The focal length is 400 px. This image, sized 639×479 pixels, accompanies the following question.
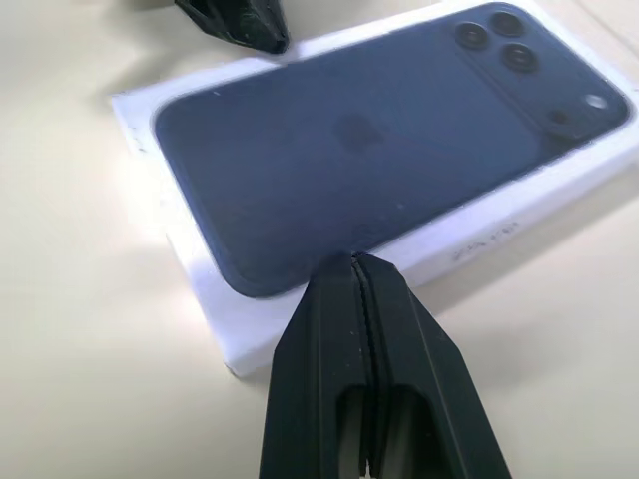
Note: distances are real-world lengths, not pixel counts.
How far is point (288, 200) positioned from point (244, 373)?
5.1cm

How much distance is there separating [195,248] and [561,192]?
0.117 m

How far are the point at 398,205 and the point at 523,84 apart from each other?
72 millimetres

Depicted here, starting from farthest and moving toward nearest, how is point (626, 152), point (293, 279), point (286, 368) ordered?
point (626, 152), point (293, 279), point (286, 368)

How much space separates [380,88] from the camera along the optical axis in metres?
0.130

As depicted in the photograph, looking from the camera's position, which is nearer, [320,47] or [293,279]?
[293,279]

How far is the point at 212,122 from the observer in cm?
11.8

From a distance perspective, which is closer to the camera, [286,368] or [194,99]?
[286,368]

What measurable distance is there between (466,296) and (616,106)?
0.085 meters

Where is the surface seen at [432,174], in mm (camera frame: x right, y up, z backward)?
(35, 19, -115)

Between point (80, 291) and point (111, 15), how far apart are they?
0.450 ft

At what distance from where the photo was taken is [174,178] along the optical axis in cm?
10.8

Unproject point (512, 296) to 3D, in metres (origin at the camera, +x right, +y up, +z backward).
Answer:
(0.067, -0.020, -0.133)

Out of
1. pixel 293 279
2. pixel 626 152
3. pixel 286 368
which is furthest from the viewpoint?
pixel 626 152

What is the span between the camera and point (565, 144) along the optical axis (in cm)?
12.6

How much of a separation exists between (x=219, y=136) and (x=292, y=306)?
0.183ft

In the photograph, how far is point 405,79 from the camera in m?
0.133

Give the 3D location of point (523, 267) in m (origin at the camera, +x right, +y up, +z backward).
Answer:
(0.074, -0.010, -0.138)

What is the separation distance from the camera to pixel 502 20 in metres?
0.152

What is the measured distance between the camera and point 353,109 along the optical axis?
12.4 centimetres

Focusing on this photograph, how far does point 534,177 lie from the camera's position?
121 millimetres

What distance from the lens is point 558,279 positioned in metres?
0.137
